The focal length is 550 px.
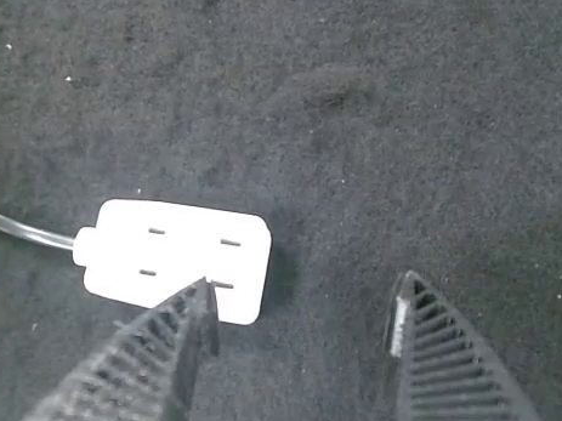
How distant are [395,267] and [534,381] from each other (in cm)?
4.8

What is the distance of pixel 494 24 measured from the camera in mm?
176

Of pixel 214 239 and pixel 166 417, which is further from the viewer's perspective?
pixel 214 239

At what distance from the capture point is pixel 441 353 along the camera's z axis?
4.09 inches

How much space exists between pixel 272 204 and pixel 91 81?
0.248ft

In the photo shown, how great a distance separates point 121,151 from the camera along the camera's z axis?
0.589 ft

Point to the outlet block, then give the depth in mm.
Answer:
(174,257), 149 mm

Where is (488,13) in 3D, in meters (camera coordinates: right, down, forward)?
(0.065, -0.062, 0.177)

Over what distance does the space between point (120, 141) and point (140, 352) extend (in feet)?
0.32

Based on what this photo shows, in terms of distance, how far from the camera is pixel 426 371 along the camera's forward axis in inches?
3.91

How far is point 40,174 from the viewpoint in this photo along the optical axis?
181 millimetres

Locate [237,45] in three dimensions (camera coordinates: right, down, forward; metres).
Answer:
(-0.015, -0.055, 0.184)

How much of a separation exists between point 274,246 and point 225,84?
0.186 feet

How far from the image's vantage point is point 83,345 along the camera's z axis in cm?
16.8

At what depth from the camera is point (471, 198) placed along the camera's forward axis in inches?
6.50

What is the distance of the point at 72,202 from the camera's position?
6.99 inches

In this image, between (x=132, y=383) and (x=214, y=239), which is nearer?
(x=132, y=383)
